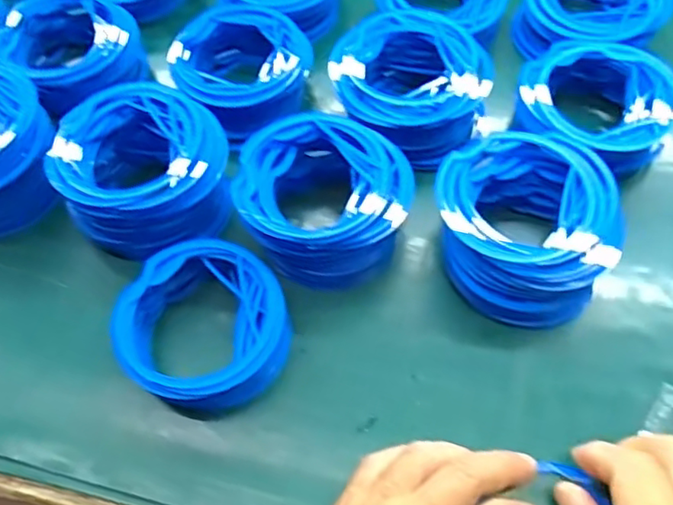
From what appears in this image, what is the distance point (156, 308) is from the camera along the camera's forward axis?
0.38 m

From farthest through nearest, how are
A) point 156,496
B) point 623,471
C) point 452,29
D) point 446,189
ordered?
point 452,29 > point 446,189 > point 156,496 > point 623,471

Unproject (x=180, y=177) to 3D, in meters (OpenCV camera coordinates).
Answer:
(-0.099, -0.048, 0.381)

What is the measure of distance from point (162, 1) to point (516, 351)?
414mm

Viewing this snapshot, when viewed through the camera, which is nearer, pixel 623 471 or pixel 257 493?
pixel 623 471

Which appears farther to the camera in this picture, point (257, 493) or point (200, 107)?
point (200, 107)

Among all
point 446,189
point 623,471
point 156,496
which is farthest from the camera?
point 446,189

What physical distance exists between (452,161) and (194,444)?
0.760 feet

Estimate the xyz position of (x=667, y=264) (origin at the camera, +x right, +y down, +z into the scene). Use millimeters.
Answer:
(217, 8, 394)

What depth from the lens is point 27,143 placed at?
40.7cm

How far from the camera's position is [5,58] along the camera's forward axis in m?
0.46

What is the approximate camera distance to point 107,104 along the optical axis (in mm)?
409

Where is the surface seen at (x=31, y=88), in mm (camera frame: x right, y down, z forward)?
(-214, -115, 422)

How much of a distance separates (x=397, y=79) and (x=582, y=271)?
0.736ft

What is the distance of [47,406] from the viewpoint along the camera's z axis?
36.4 cm

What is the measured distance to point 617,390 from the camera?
0.35 meters

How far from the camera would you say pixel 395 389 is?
365mm

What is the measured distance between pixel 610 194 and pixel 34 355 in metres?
0.37

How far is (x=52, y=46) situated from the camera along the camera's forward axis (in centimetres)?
50.8

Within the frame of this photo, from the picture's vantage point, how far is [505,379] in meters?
0.36

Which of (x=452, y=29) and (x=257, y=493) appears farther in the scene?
(x=452, y=29)

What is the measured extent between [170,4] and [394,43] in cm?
21.2

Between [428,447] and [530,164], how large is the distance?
0.644ft
